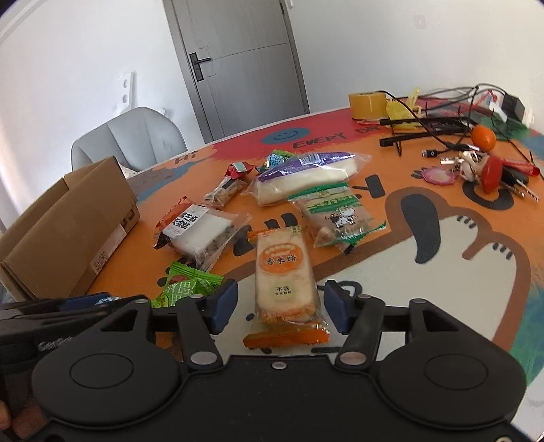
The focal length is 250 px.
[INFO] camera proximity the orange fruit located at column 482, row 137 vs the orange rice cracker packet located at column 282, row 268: orange rice cracker packet
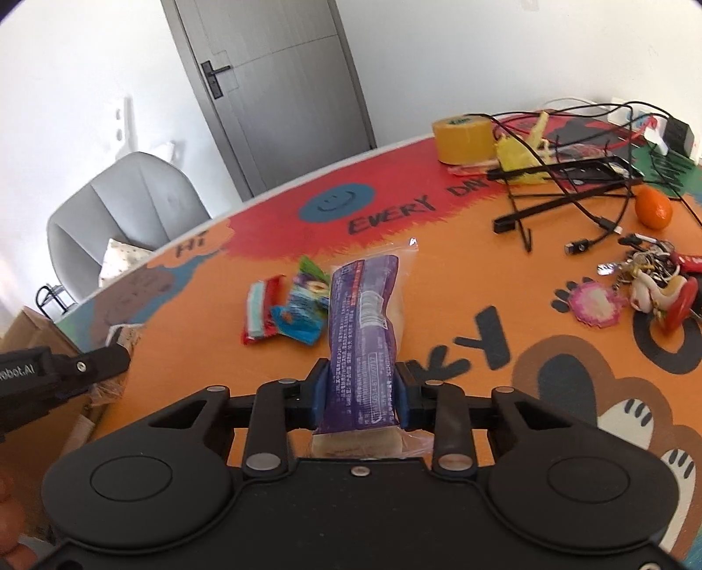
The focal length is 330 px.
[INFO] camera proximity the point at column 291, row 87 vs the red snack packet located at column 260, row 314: red snack packet located at column 260, row 314
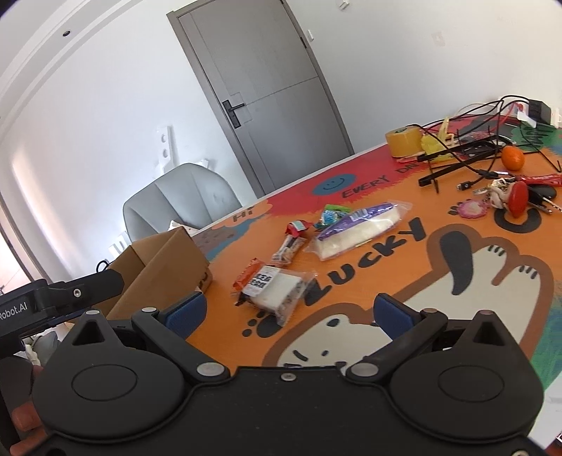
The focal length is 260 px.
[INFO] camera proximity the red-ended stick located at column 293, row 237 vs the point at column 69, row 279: red-ended stick located at column 293, row 237
